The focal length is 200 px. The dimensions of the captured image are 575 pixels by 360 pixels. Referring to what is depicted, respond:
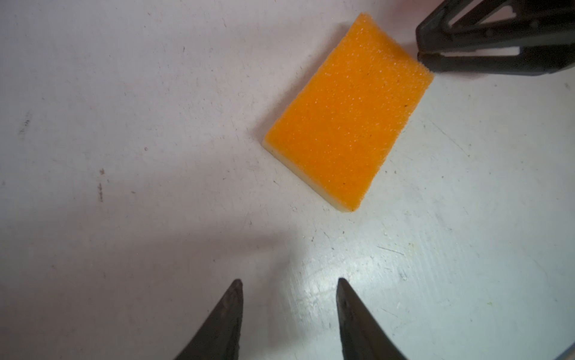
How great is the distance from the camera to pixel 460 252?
15.2 cm

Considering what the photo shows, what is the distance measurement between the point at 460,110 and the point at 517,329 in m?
0.17

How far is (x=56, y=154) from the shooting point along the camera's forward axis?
0.374 feet

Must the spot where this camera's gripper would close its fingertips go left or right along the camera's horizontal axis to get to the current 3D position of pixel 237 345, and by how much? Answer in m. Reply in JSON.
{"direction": "left", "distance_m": 0.021}

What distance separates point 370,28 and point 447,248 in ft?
0.53

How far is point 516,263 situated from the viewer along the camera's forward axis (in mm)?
160

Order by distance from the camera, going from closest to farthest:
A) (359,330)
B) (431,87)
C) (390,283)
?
(359,330)
(390,283)
(431,87)

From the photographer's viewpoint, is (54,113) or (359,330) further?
(54,113)

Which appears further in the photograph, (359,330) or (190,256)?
(190,256)

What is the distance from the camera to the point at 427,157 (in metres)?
0.16

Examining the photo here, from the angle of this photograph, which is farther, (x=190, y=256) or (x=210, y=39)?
(x=210, y=39)

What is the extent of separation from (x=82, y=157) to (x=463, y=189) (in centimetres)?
26.3

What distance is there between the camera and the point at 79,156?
116 millimetres

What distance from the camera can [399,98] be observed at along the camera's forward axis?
0.14 m

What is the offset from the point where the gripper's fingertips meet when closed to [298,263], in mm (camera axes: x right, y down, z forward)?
(7, 1, 36)

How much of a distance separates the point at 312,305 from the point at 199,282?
71mm

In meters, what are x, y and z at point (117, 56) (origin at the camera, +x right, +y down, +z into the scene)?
(-0.109, -0.071, 0.128)

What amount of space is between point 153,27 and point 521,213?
313mm

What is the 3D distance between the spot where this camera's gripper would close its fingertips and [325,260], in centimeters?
4.6

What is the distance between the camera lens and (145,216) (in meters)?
0.12

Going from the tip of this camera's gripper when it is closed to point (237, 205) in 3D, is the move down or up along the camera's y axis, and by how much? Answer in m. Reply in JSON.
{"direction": "up", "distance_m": 0.034}

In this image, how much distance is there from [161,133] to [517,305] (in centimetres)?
28.3

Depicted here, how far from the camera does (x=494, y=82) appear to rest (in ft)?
0.60

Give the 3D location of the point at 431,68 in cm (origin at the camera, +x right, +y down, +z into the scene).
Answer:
(11.4, -8.1, 16.1)

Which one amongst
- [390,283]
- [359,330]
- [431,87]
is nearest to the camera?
[359,330]

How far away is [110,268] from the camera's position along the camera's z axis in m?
0.11

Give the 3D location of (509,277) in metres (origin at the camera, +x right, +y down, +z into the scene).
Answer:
(0.173, 0.074, 0.157)
